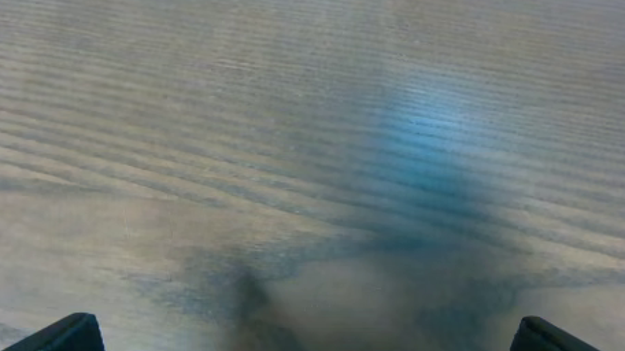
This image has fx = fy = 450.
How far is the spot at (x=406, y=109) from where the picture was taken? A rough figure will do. 22 cm.
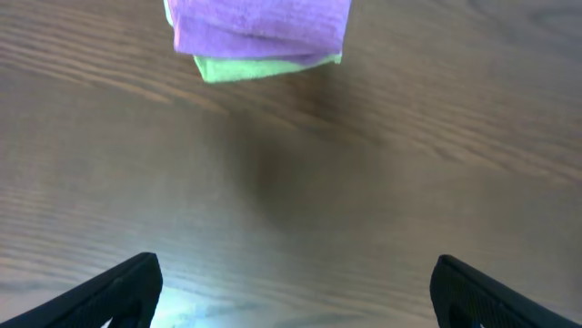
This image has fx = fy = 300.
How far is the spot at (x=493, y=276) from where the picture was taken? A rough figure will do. 33 cm.
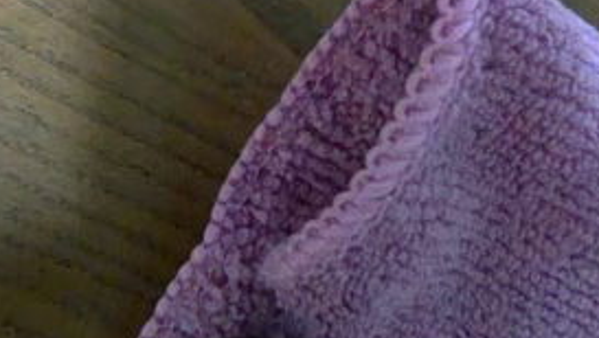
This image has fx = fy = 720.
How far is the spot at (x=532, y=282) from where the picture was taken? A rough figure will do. 12 cm.
